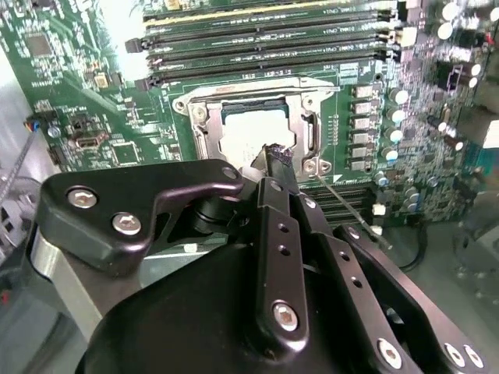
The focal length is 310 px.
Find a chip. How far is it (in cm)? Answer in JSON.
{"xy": [39, 46], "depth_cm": 17.8}
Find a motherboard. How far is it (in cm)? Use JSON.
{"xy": [376, 91], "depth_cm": 19.5}
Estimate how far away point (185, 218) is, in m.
0.109
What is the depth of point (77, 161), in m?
0.218
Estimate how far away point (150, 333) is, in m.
0.056
